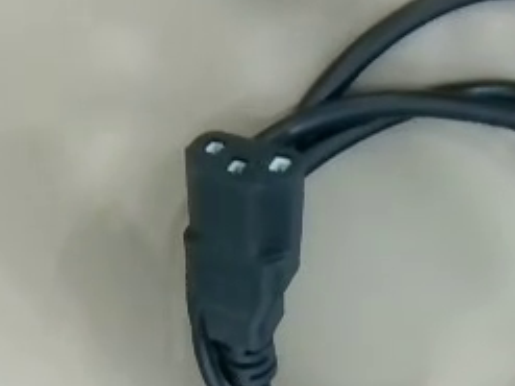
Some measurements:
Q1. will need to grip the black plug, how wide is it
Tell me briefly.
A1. Around 0.9 inches across.

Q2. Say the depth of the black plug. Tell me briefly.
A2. Maybe 5.4 inches.

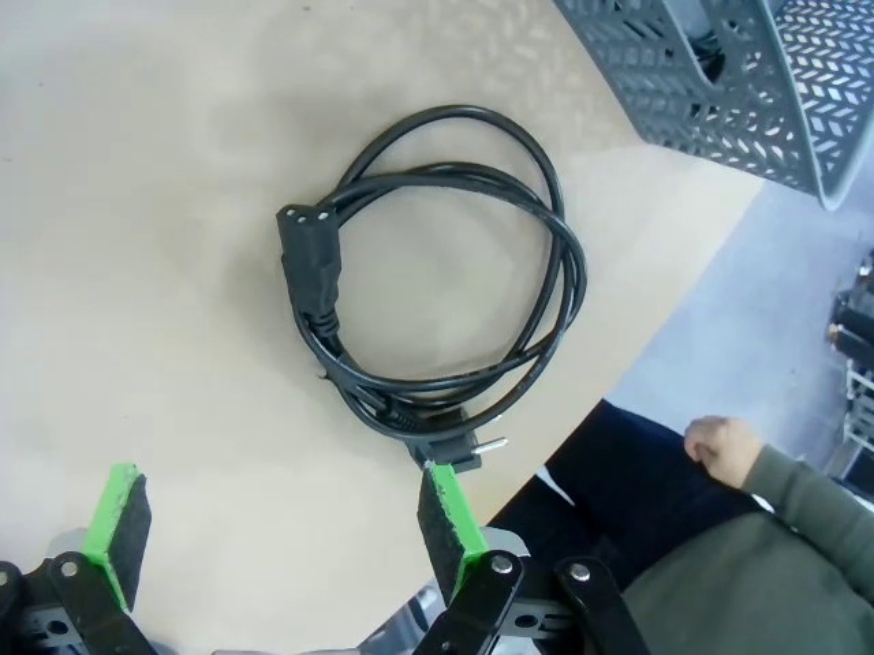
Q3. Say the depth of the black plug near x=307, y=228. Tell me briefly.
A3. Maybe 7.0 inches.

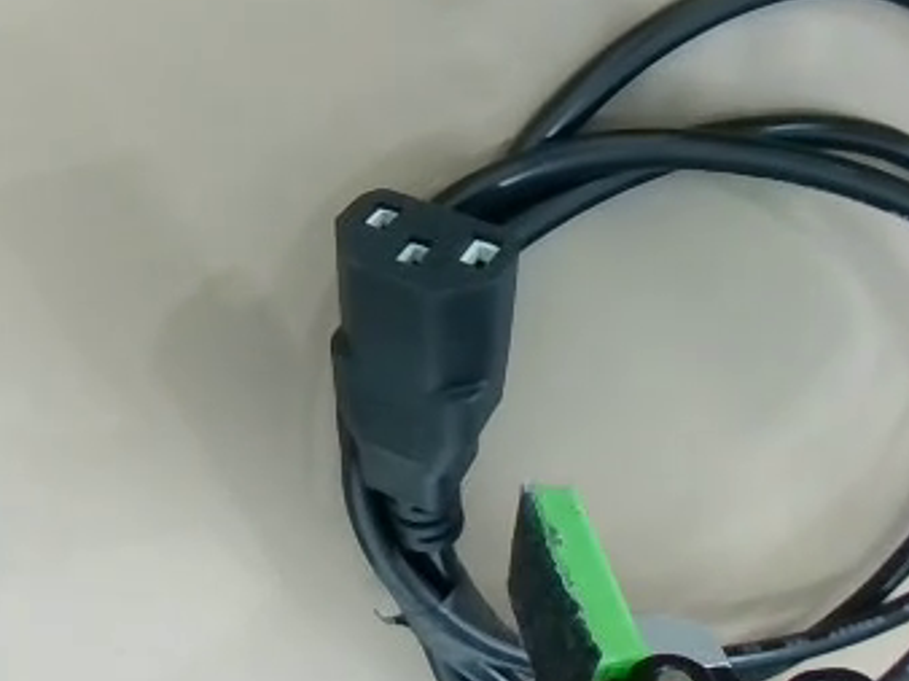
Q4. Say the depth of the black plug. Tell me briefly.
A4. Maybe 4.6 inches.

